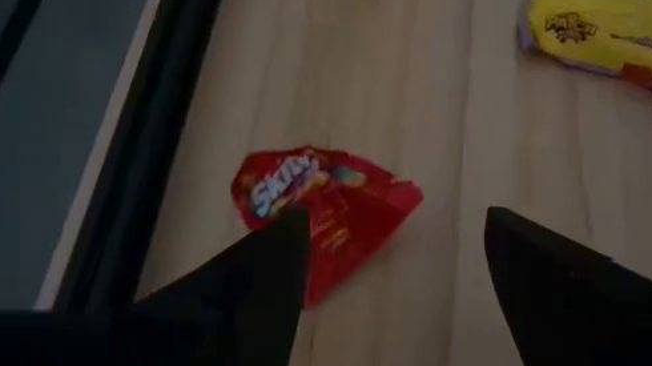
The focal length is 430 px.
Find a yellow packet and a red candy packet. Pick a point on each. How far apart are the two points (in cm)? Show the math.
Yellow packet: pixel (610, 15), depth ≈ 19.7 cm
Red candy packet: pixel (358, 202), depth ≈ 16.4 cm
Offset across the image ≈ 14.2 cm
Depth offset = 19.7 − 16.4 = 3.3 cm
Total distance = √(offset across the image² + depth offset²) = √(14.2² + 3.3²) = 14.6 cm
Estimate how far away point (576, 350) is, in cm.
6.9
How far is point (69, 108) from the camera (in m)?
1.135
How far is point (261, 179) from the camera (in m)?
0.177
